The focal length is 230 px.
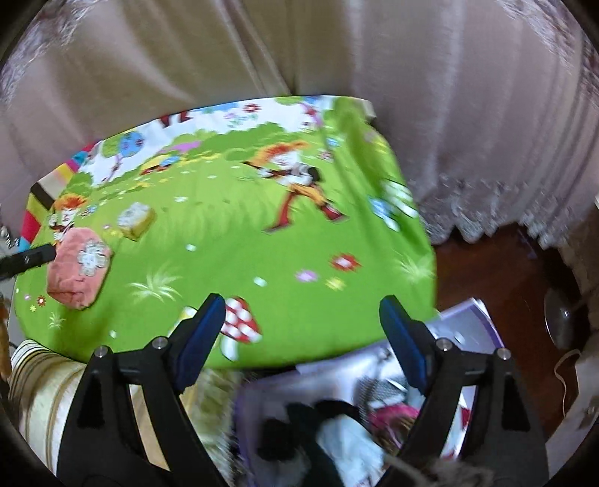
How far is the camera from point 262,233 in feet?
1.047

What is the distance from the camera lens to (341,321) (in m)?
0.237

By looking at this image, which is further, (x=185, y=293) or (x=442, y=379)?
(x=185, y=293)

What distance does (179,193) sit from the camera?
0.389 metres

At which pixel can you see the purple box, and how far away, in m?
(483, 326), 0.213 m

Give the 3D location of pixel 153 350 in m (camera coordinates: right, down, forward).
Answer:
(-0.056, 0.044, 0.065)

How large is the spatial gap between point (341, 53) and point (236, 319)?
1.958 ft

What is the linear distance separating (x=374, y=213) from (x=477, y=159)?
1.916 feet

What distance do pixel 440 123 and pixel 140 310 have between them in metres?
0.801

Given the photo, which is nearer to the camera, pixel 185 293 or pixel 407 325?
pixel 407 325

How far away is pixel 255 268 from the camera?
0.282m

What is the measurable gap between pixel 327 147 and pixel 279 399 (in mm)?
441

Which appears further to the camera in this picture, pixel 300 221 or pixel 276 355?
pixel 300 221

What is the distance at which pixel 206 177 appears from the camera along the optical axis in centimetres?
41.9

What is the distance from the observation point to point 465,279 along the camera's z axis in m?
0.905

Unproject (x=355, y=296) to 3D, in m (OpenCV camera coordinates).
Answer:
(0.060, 0.073, 0.255)

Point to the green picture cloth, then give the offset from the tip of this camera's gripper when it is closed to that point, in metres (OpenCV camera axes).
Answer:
(232, 262), offset (-0.092, 0.002, 0.159)

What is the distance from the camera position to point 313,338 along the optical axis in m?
0.225

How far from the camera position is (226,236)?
1.036 ft

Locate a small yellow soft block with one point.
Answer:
[136, 220]
